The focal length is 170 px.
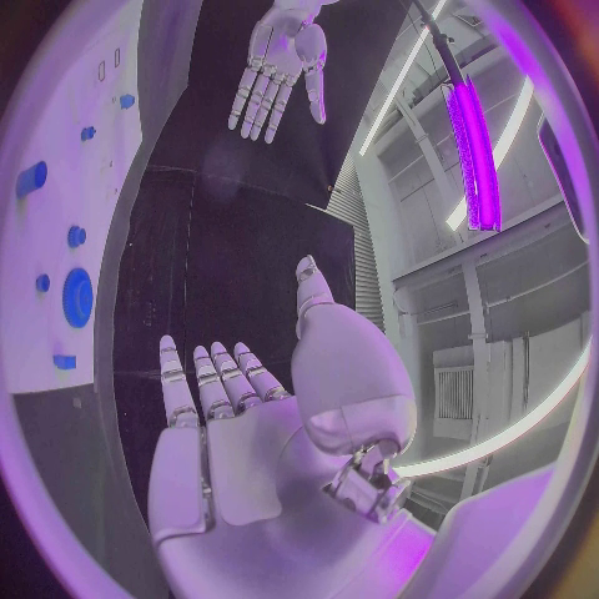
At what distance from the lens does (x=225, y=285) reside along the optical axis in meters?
0.75

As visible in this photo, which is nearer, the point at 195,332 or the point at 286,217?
the point at 195,332

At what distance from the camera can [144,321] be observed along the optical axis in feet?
1.84

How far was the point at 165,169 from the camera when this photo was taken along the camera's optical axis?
56.4 centimetres

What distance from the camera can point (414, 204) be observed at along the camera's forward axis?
6.525 ft

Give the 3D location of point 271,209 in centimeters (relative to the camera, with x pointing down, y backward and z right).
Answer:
(-39.7, -87.3, -12.2)

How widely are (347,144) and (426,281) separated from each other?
4.987ft

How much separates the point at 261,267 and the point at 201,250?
30.2 cm

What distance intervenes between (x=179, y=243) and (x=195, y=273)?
137mm

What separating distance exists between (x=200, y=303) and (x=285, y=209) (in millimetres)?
612

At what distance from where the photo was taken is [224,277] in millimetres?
750

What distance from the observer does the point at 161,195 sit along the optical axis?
1.871ft

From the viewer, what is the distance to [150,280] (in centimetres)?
58.1

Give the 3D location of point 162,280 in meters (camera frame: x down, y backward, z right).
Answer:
(-0.067, -0.617, -0.585)

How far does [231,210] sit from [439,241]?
245.2 cm

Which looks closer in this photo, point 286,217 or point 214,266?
point 214,266

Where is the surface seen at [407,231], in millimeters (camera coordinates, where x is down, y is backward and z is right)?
(-821, -2135, 1726)

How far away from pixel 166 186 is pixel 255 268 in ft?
1.80

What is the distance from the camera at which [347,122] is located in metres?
0.89

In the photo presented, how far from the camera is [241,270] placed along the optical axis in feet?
2.58
